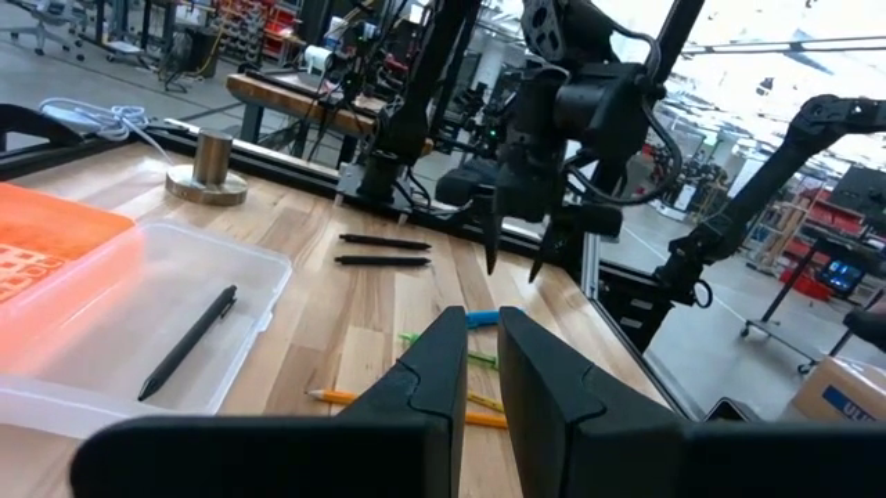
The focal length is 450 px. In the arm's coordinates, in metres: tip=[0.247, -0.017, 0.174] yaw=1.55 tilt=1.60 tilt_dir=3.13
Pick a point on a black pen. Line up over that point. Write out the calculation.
Black pen: at (216, 310)
Going straight down, the gripper lands: below the image
Gap right in the image ~ -0.156 m
Gap up in the image ~ 0.233 m
Image right, in the arm's axes = (cos(yaw), sin(yaw)) = (cos(1.55), sin(1.55)) = (0.021, 1.000)
Image up, in the arm's axes = (-sin(yaw), cos(yaw)) = (-1.000, 0.021)
Move = gap right * image right + gap up * image up = -0.156 * (0.021, 1.000) + 0.233 * (-1.000, 0.021) = (-0.236, -0.151) m
Goal = tip + move = (0.247, -0.017) + (-0.236, -0.151) = (0.011, -0.168) m
Length of the move = sqrt((-0.236)**2 + (-0.151)**2) = 0.280 m
Lined up already (within 0.02 m)? 0.280 >= 0.02, so no
